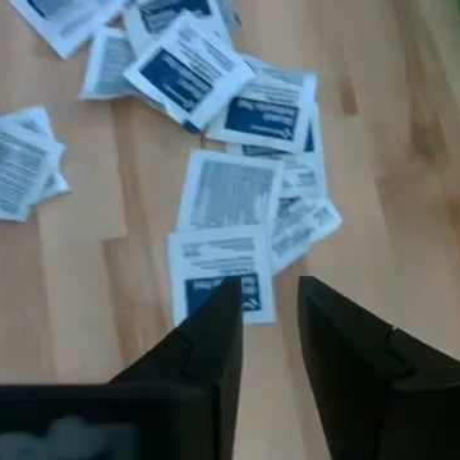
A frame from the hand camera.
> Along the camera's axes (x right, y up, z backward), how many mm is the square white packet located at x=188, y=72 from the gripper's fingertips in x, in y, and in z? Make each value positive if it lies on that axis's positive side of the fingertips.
(-36, 100, -107)
